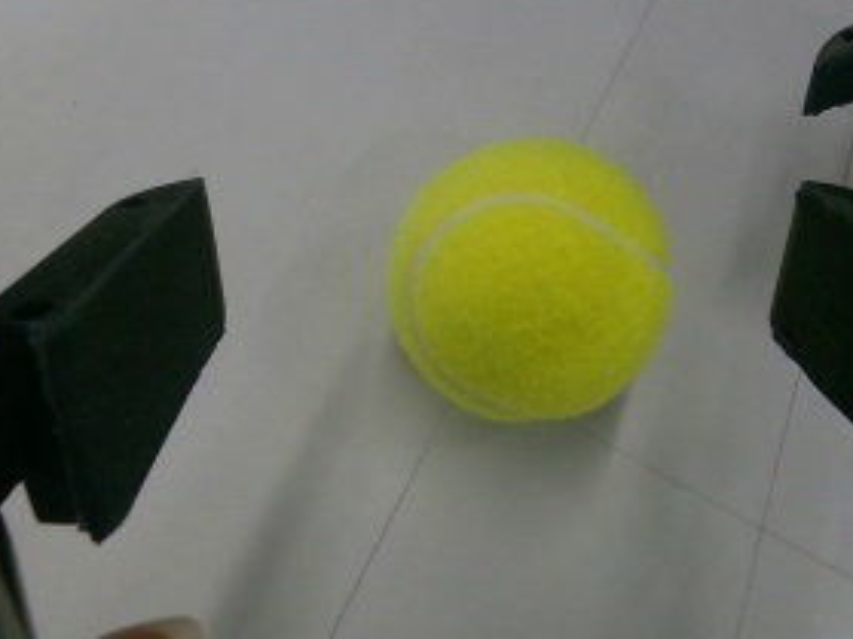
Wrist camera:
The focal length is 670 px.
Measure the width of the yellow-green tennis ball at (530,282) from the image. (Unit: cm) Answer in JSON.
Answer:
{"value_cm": 5.9}
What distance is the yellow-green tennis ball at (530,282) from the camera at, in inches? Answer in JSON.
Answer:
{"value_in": 5.2}
